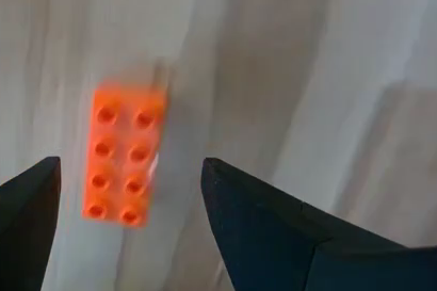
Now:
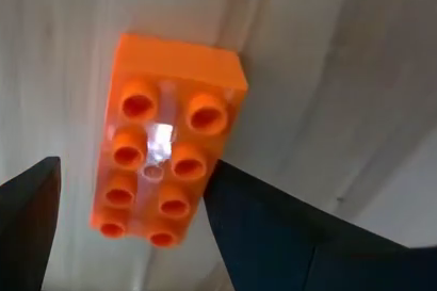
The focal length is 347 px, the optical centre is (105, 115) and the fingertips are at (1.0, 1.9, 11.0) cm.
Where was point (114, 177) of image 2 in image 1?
[96, 166]
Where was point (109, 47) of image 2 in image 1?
[91, 88]
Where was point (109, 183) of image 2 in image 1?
[93, 171]
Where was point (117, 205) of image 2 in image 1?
[98, 188]
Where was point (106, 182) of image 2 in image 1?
[91, 170]
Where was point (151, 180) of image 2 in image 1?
[118, 169]
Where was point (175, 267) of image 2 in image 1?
[144, 254]
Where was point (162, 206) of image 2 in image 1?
[126, 187]
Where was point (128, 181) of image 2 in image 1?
[104, 170]
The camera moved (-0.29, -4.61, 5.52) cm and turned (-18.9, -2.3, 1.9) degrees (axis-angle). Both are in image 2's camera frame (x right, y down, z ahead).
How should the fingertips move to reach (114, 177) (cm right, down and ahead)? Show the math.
Match in image 1: (96, 166)
Lens distortion: small
Corrected for the turn = (96, 166) rotated by (18.9, 2.3, -1.9) degrees = (110, 50)
Disparity in y = 50 − 177 = -127 px
Pixels from centre = 50 − 115 = -65 px
Depth = (focal length × move down − pixels from centre × move ahead) ÷ disparity = (347 × (-4.61) − (-65) × 5.52) ÷ (-127) = (-1599.67 − (-358.8)) ÷ (-127) = -1240.87 ÷ (-127) = 9.8 cm
Right of the camera = (x − centre x) × depth ÷ focal length = (114 − 105) × 9.8 ÷ 347 = 0.3 cm
Down from the camera = (y − centre y) × depth ÷ focal length = (177 − 115) × 9.8 ÷ 347 = 1.8 cm
From the fingertips = (right, down, depth) − fingertips = (0.3, 1.8, 9.8) − (1.0, 1.9, 11.0) = (-0.7, -0.1, -1.2) cm
Between the fingers? yes
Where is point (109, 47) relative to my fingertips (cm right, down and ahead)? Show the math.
Match in image 1: (91, 88)
Lens distortion: small
Corrected for the turn = (91, 88) rotated by (18.9, 2.3, -1.9) degrees = (101, -34)
Disparity in y = -34 − 47 = -81 px
Pixels from centre = -34 − 115 = -149 px
Depth = (focal length × move down − pixels from centre × move ahead) ÷ disparity = (347 × (-4.61) − (-149) × 5.52) ÷ (-81) = (-1599.67 − (-822.48)) ÷ (-81) = -777.19 ÷ (-81) = 9.6 cm
Right of the camera = (x − centre x) × depth ÷ focal length = (109 − 105) × 9.6 ÷ 347 = 0.1 cm
Down from the camera = (y − centre y) × depth ÷ focal length = (47 − 115) × 9.6 ÷ 347 = -1.9 cm
From the fingertips = (right, down, depth) − fingertips = (0.1, -1.9, 9.6) − (1.0, 1.9, 11.0) = (-0.9, -3.8, -1.4) cm
Between the fingers? no
